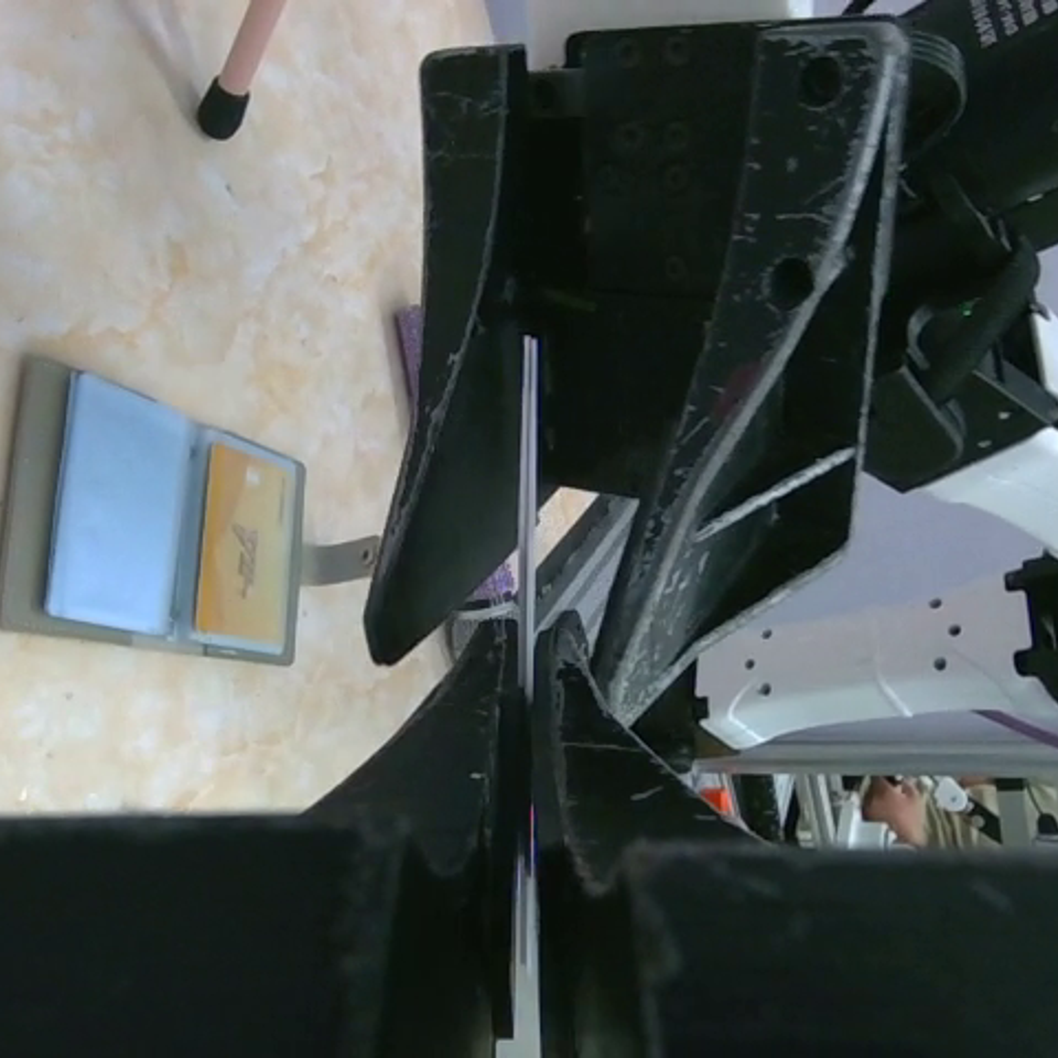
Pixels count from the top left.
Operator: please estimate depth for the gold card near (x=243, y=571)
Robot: 43.6 cm
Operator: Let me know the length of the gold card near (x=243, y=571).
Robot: 9.1 cm
